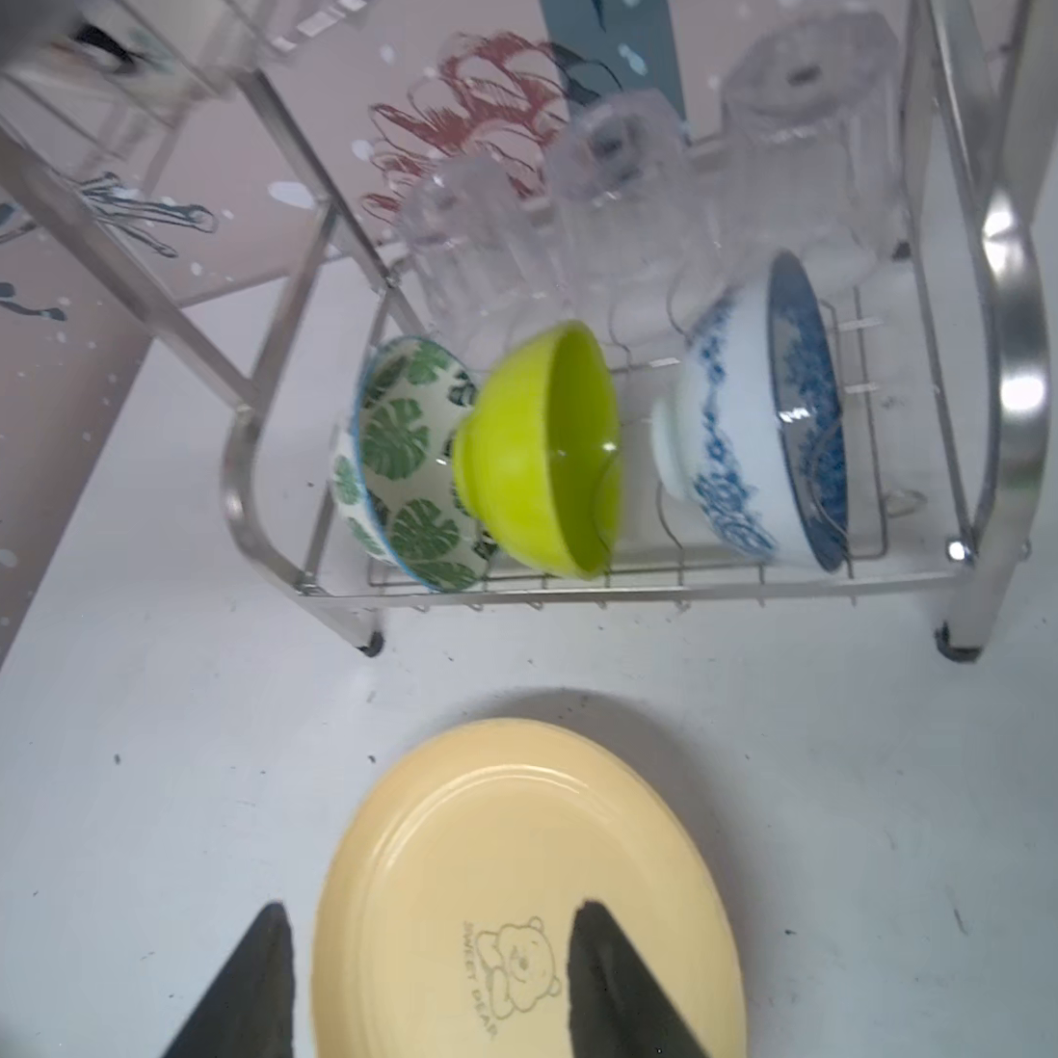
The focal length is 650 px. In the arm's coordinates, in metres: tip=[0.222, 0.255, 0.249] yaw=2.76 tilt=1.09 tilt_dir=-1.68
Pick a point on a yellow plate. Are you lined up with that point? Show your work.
Yellow plate: pixel (510, 824)
Where the gripper would land if lowered vertically: (685, 974)
Gap right in the picture ≈ -0.064 m
Gap up in the picture ≈ 0.060 m
Picture right, in the arm's axes = (cos(yaw), sin(yaw)) = (cos(2.76), sin(2.76)) = (-0.928, 0.372)
Picture up, in the arm's axes = (-sin(yaw), cos(yaw)) = (-0.372, -0.928)
Move = gap right × picture right + gap up × picture up = -0.064 × (-0.928, 0.372) + 0.060 × (-0.372, -0.928) = (0.037, -0.079) m
New position = tip + move = (0.222, 0.255) + (0.037, -0.079) = (0.259, 0.176) m
Length of the move = √(0.037² + (-0.079)²) = 0.087 m
Lined up (within 0.02 m)? 0.087 ≥ 0.02, so no
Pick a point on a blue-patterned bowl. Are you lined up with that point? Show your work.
Blue-patterned bowl: pixel (748, 418)
Where the gripper would land if lowered vertically: (685, 974)
Gap right in the picture ≈ 0.073 m
Gap up in the picture ≈ 0.147 m
Picture right, in the arm's axes = (cos(yaw), sin(yaw)) = (cos(2.76), sin(2.76)) = (-0.928, 0.372)
Picture up, in the arm's axes = (-sin(yaw), cos(yaw)) = (-0.372, -0.928)
Move = gap right × picture right + gap up × picture up = 0.073 × (-0.928, 0.372) + 0.147 × (-0.372, -0.928) = (-0.122, -0.109) m
New position = tip + move = (0.222, 0.255) + (-0.122, -0.109) = (0.100, 0.146) m
Length of the move = √((-0.122)² + (-0.109)²) = 0.164 m
Lined up (within 0.02 m)? 0.164 ≥ 0.02, so no
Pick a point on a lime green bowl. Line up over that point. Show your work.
Lime green bowl: pixel (536, 459)
Where the gripper would land if lowered vertically: (685, 974)
Gap right in the picture ≈ -0.002 m
Gap up in the picture ≈ 0.164 m
Picture right, in the arm's axes = (cos(yaw), sin(yaw)) = (cos(2.76), sin(2.76)) = (-0.928, 0.372)
Picture up, in the arm's axes = (-sin(yaw), cos(yaw)) = (-0.372, -0.928)
Move = gap right × picture right + gap up × picture up = -0.002 × (-0.928, 0.372) + 0.164 × (-0.372, -0.928) = (-0.059, -0.153) m
New position = tip + move = (0.222, 0.255) + (-0.059, -0.153) = (0.163, 0.102) m
Length of the move = √((-0.059)² + (-0.153)²) = 0.164 m
Already lined up (within 0.02 m)? 0.164 ≥ 0.02, so no
